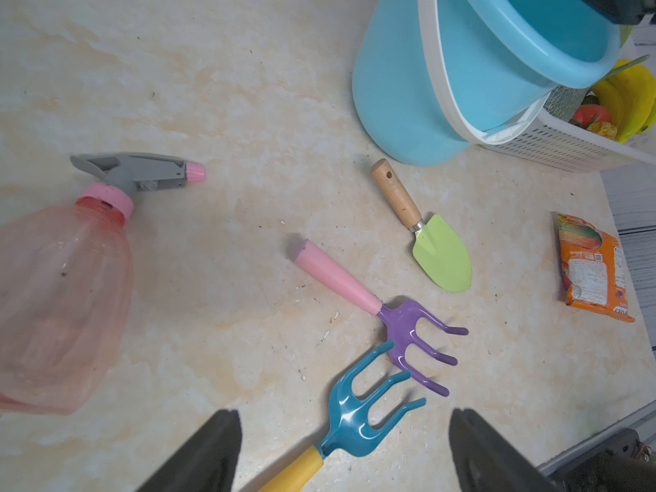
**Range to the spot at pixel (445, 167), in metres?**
Looks like 0.386 metres.

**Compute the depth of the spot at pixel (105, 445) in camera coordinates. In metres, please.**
Estimated at 0.190 metres.

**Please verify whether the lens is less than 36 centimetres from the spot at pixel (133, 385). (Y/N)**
Y

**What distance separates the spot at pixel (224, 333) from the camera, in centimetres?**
Around 23.4 centimetres.

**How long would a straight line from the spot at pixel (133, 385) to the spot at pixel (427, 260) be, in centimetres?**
It comes to 30.3 centimetres.

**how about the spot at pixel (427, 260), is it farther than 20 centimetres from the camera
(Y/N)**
Y

